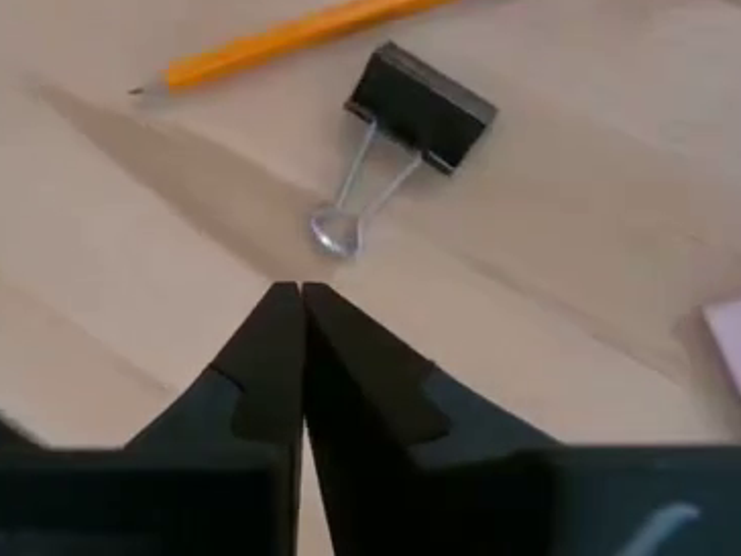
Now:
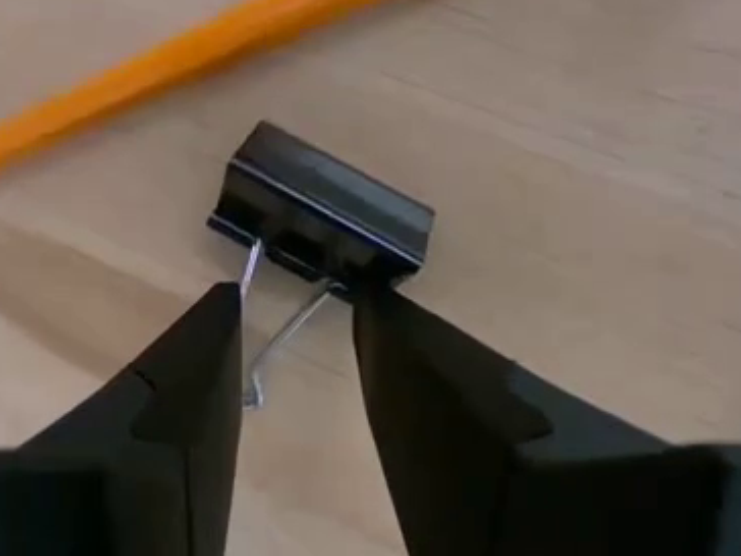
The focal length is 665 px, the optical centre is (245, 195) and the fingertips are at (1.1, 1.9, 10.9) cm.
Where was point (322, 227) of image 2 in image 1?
[418, 117]
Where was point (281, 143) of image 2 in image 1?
[401, 56]
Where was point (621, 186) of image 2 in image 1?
[608, 125]
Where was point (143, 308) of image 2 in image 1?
[272, 200]
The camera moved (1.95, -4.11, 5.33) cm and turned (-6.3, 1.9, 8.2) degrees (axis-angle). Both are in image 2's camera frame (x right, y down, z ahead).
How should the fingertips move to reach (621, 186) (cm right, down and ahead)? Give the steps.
Match in image 1: (608, 125)
Lens distortion: small
Corrected for the turn = (608, 125) rotated by (6.3, -1.9, -8.2) degrees = (569, 2)
Parallax in y = 2 - 186 = -184 px
Pixels from centre = 2 - 195 = -193 px
Depth = (focal length * move down - pixels from centre * move ahead) / parallax = (665 * (-4.11) - (-193) * 5.33) / (-184) = (-2733.15 - (-1028.69)) / (-184) = -1704.46 / (-184) = 9.3 cm
Right of the camera = (x - centre x) * depth / focal length = (621 - 245) * 9.3 / 665 = 5.3 cm
Down from the camera = (y - centre y) * depth / focal length = (186 - 195) * 9.3 / 665 = -0.1 cm
Offset = (right, down, depth) - fingertips = (5.3, -0.1, 9.3) - (1.1, 1.9, 10.9) = (4.2, -2.0, -1.6) cm
Is that point where the fingertips would close? no
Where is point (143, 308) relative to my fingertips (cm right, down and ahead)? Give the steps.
Match in image 1: (272, 200)
Lens distortion: small
Corrected for the turn = (272, 200) rotated by (6.3, -1.9, -8.2) degrees = (245, 125)
Parallax in y = 125 - 308 = -183 px
Pixels from centre = 125 - 195 = -70 px
Depth = (focal length * move down - pixels from centre * move ahead) / parallax = (665 * (-4.11) - (-70) * 5.33) / (-183) = (-2733.15 - (-373.1)) / (-183) = -2360.05 / (-183) = 12.9 cm
Right of the camera = (x - centre x) * depth / focal length = (143 - 245) * 12.9 / 665 = -2.0 cm
Down from the camera = (y - centre y) * depth / focal length = (308 - 195) * 12.9 / 665 = 2.2 cm
Offset = (right, down, depth) - fingertips = (-2.0, 2.2, 12.9) - (1.1, 1.9, 10.9) = (-3.1, 0.3, 2.0) cm
Is that point where the fingertips would close? no
